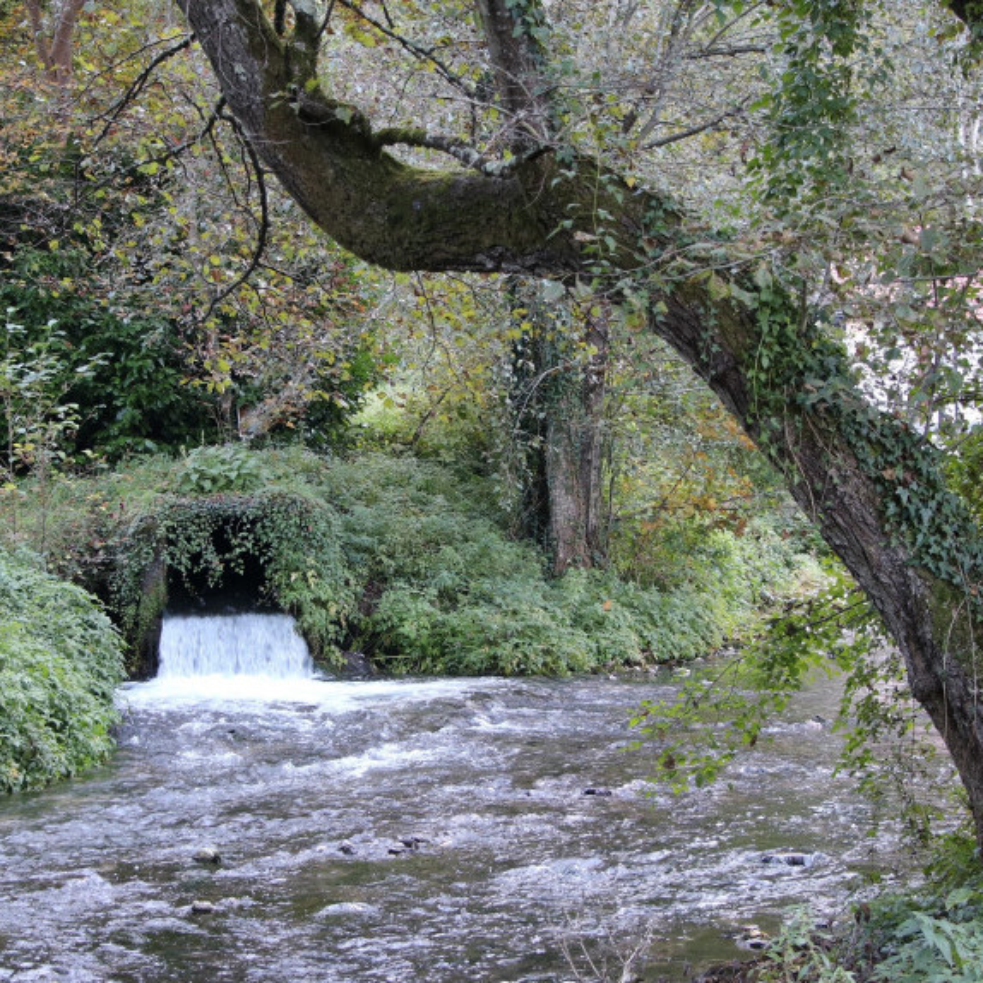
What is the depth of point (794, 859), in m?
7.594
